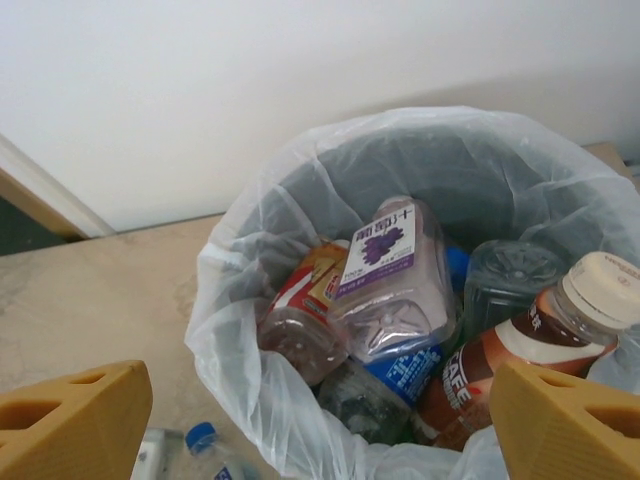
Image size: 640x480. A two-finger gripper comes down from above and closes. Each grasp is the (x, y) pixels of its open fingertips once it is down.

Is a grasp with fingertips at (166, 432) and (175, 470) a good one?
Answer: No

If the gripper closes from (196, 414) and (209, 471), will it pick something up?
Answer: Yes

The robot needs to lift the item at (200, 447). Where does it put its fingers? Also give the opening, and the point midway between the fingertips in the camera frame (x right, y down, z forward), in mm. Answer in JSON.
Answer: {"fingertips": [[200, 421], [211, 459]], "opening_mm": 47, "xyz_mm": [-132, 239, 461]}

